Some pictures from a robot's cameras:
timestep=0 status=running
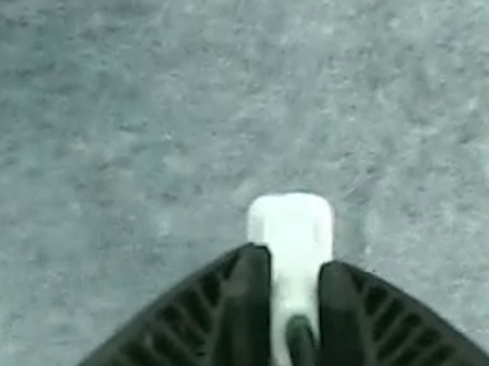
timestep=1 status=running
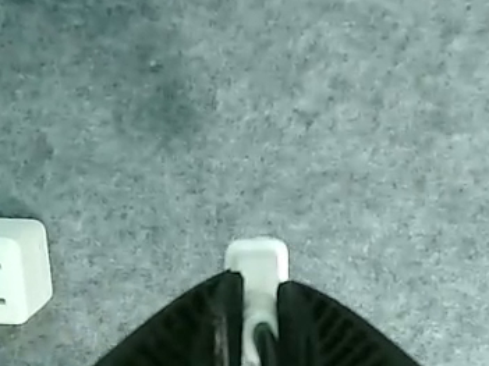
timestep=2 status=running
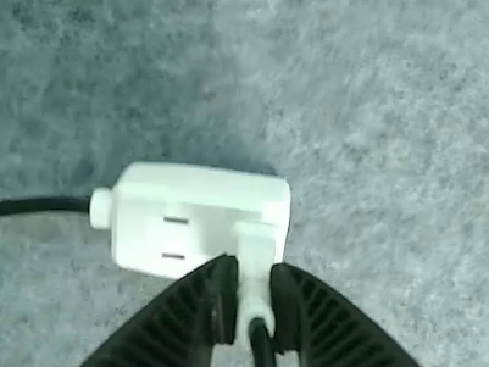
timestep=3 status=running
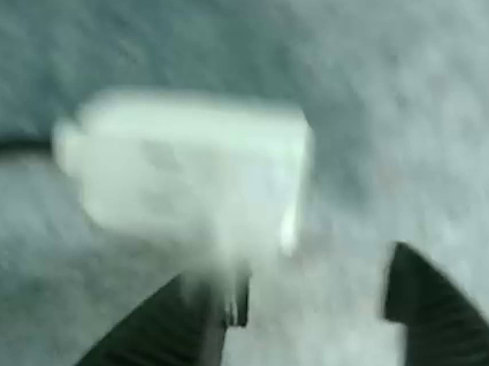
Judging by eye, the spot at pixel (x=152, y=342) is 10 cm from the camera.
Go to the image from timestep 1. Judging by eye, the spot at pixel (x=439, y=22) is 19 cm from the camera.
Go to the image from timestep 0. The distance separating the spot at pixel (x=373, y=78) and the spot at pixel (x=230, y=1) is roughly 5 cm.
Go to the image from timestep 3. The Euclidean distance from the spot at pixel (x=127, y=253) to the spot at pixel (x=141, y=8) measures 6 cm.
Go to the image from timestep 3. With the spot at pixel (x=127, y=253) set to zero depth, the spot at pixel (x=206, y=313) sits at -4 cm.
